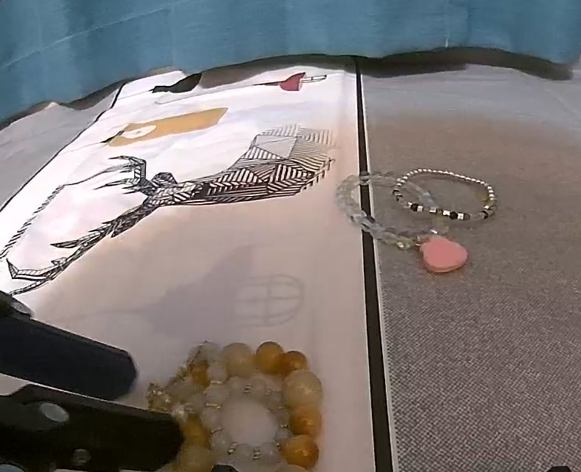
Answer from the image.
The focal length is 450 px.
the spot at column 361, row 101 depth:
391 mm
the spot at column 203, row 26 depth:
471 mm
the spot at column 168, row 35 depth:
548 mm
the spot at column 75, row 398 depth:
101 mm
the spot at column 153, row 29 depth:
545 mm
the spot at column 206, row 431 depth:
130 mm
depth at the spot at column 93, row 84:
557 mm
